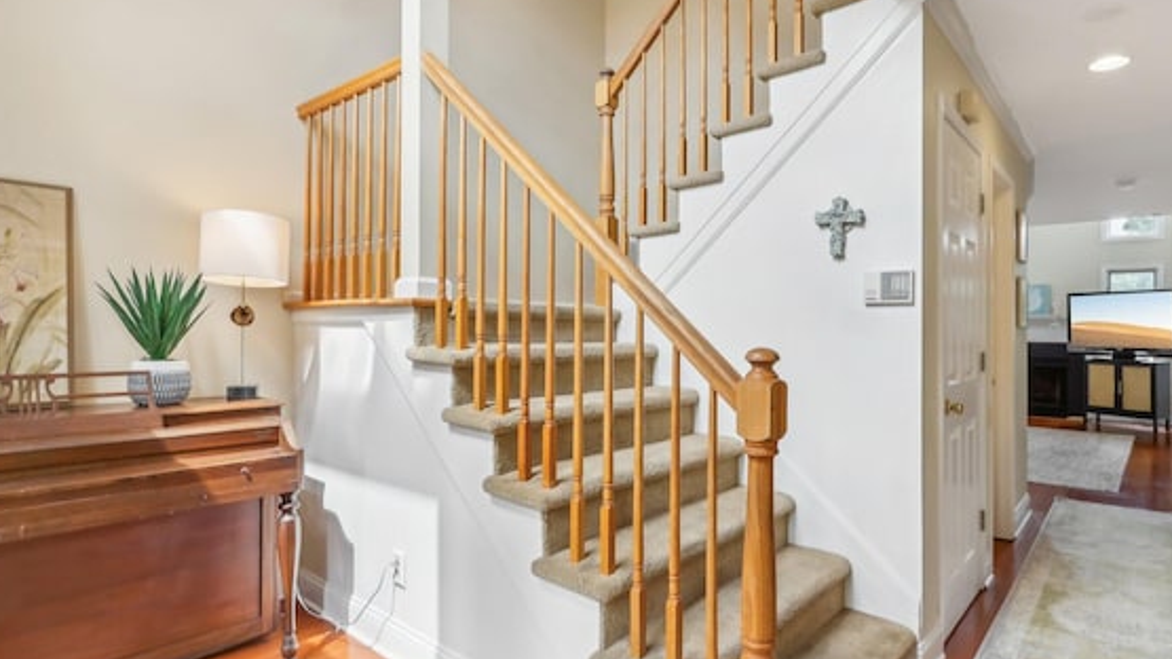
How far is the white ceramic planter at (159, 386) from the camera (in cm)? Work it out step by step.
Edges: (126, 382), (191, 382)
Actual size ≈ 23.7 cm
Size in the image = 191 − 126 = 65 px
Focal length ≈ 630 px
Depth = focal length × actual size ÷ size in the image = 630 × 23.7 ÷ 65 = 229.7 cm
